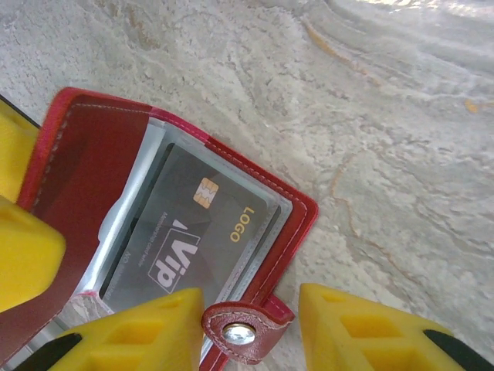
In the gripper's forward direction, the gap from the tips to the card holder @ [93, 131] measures 2.4 cm.
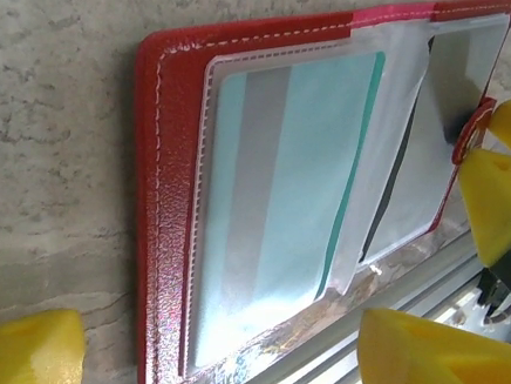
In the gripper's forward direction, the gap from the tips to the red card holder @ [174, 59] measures 1.2 cm.
